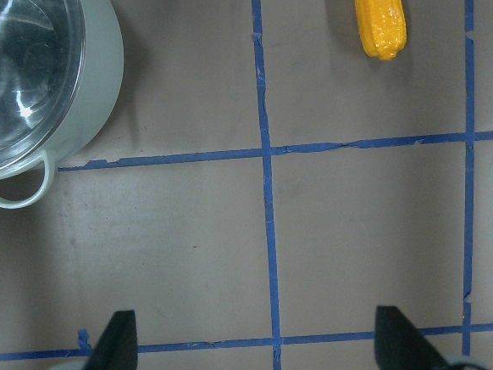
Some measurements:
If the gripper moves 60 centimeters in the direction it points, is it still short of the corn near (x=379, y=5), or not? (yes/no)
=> no
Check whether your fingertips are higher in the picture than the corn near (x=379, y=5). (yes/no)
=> no
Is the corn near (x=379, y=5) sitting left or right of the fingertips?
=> right
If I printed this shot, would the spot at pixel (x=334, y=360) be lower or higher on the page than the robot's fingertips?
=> lower
